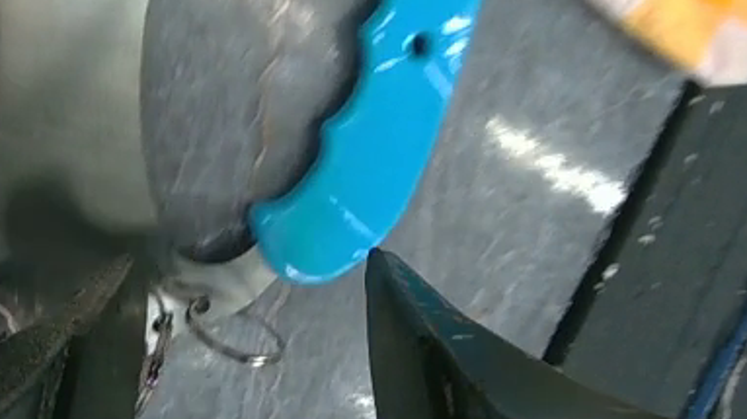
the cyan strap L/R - Right.
